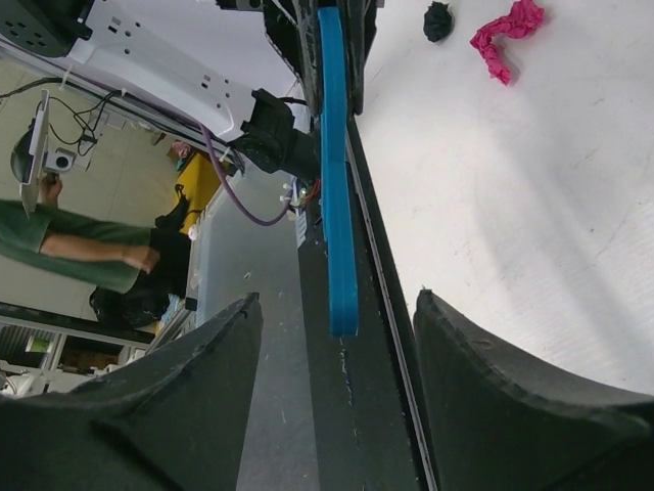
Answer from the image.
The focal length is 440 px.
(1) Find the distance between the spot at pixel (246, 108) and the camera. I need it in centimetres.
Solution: roughly 55.6 cm
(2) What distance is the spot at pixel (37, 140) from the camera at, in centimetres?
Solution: roughly 77.4 cm
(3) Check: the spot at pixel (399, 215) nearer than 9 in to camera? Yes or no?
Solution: no
